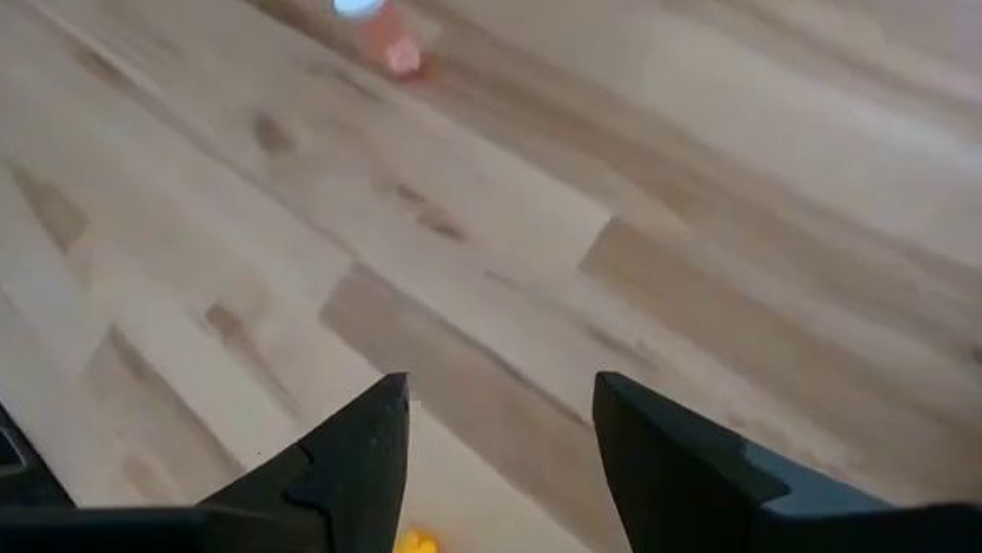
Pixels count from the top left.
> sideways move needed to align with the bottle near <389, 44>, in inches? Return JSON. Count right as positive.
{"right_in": -1.9}
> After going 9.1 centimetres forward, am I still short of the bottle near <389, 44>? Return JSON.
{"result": true}
